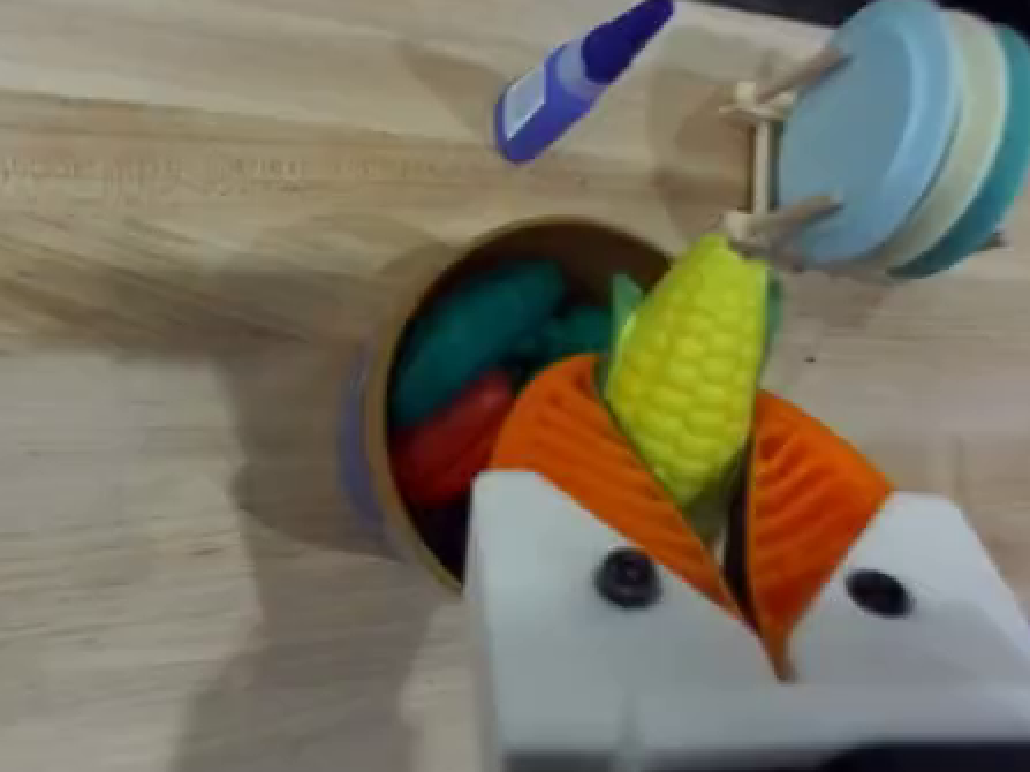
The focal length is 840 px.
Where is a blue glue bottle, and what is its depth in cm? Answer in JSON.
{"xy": [581, 72], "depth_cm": 34.6}
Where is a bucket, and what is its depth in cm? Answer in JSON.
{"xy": [376, 464], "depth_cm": 26.1}
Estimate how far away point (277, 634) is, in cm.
33.4
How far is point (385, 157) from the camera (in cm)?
38.6
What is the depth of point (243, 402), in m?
0.34
